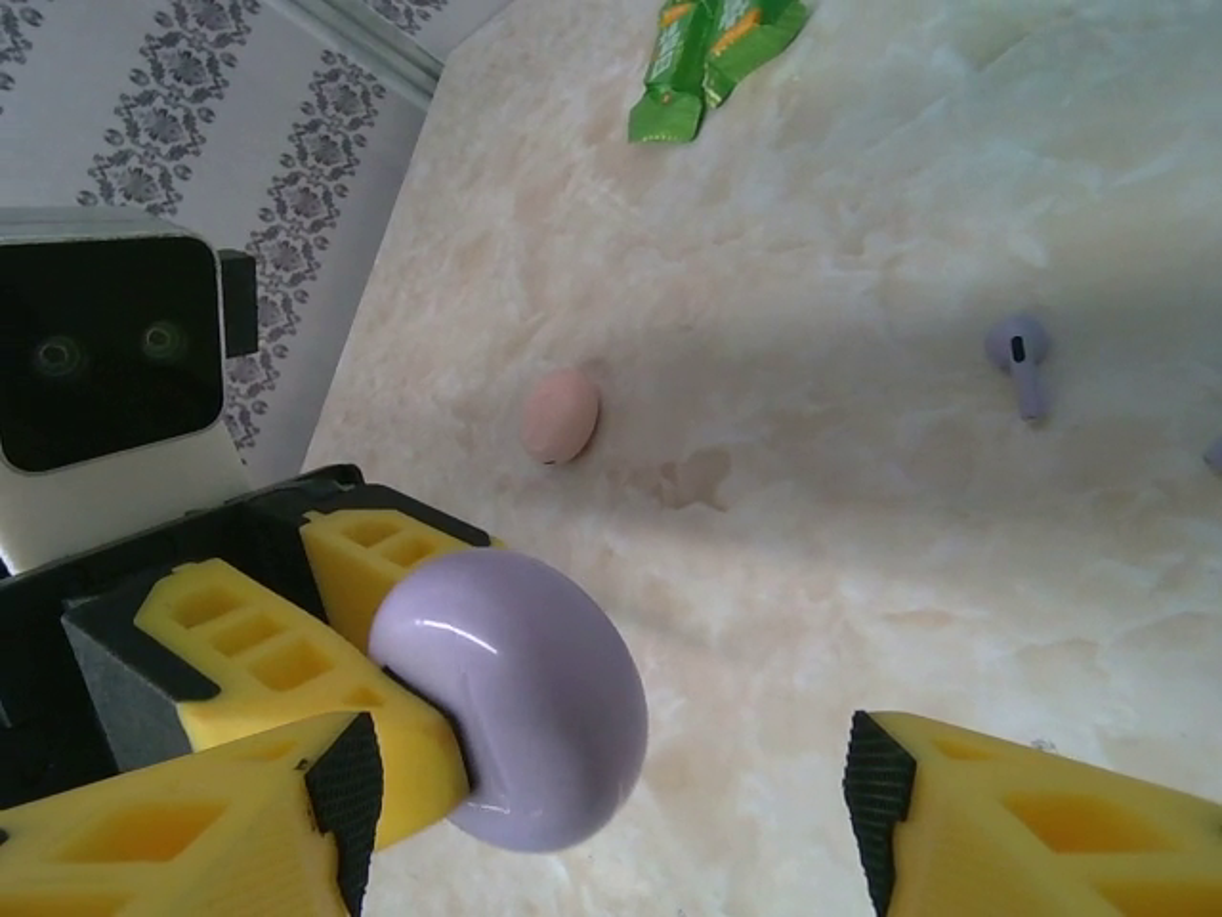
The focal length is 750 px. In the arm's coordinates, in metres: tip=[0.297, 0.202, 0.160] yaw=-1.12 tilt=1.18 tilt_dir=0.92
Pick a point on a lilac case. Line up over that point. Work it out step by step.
Lilac case: at (512, 698)
Where the gripper would land: (1067, 815)
Gap right in the image: about -0.016 m
Gap up in the image: about 0.009 m
Image right, in the arm's axes = (cos(yaw), sin(yaw)) = (cos(-1.12), sin(-1.12)) = (0.436, -0.900)
Image up, in the arm's axes = (-sin(yaw), cos(yaw)) = (0.900, 0.436)
Move = gap right * image right + gap up * image up = -0.016 * (0.436, -0.900) + 0.009 * (0.900, 0.436) = (0.001, 0.018) m
Goal = tip + move = (0.297, 0.202) + (0.001, 0.018) = (0.298, 0.220) m
Distance to move = sqrt(0.001^2 + 0.018^2) = 0.018 m
Lined up already (within 0.02 m)? 0.018 < 0.02, so yes
